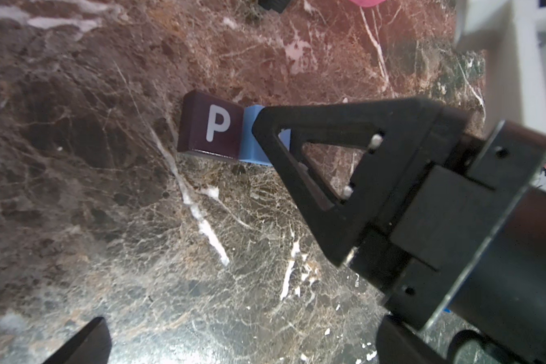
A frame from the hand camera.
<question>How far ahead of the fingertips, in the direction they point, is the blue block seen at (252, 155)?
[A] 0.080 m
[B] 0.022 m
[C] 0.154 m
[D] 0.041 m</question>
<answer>[A]</answer>
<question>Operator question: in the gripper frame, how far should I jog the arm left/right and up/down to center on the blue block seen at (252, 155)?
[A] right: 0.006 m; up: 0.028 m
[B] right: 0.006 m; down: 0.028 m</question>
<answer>[A]</answer>
